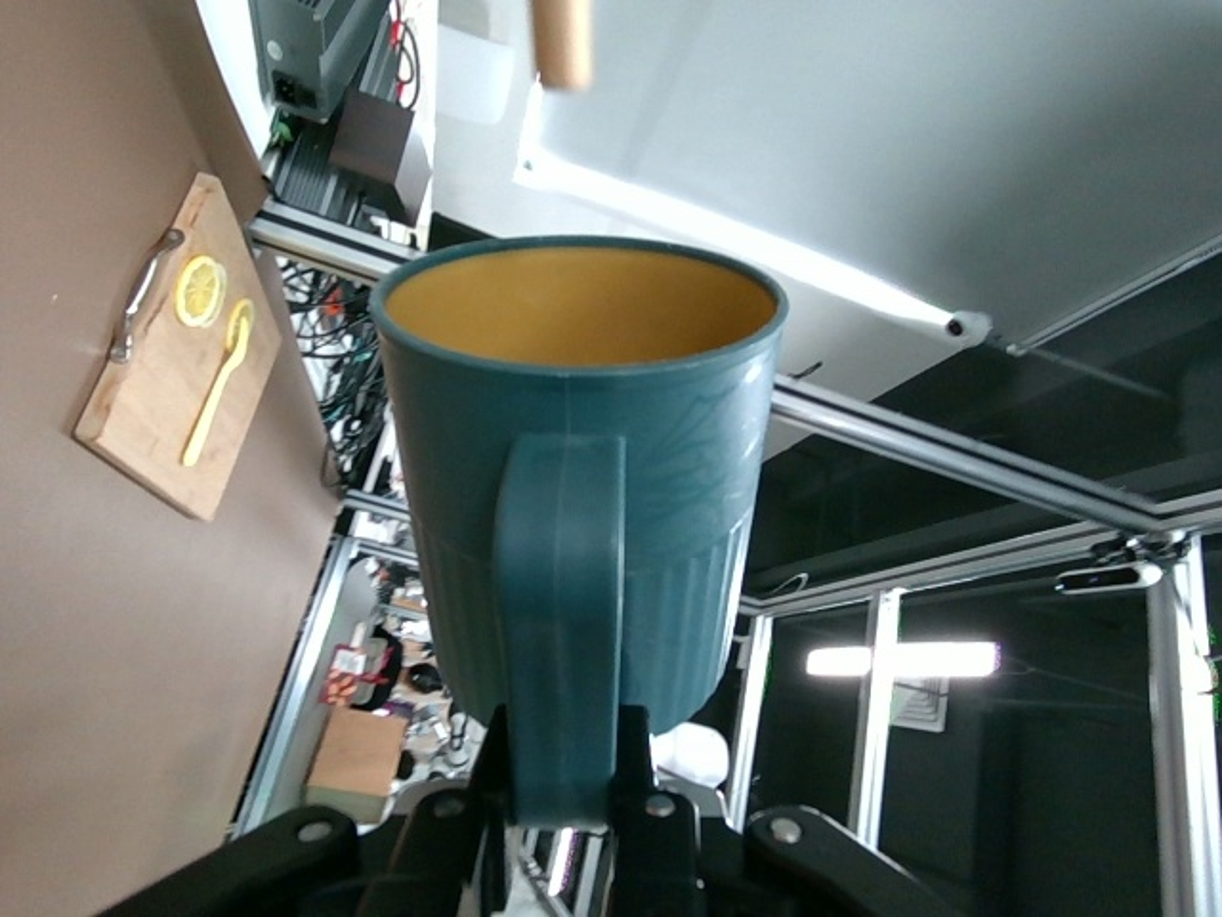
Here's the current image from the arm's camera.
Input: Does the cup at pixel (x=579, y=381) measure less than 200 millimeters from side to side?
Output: yes
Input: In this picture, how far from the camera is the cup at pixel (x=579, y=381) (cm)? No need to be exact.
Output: Approximately 10 centimeters.
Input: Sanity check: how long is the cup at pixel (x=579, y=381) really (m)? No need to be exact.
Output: I'd put the cup at pixel (x=579, y=381) at 0.11 meters.
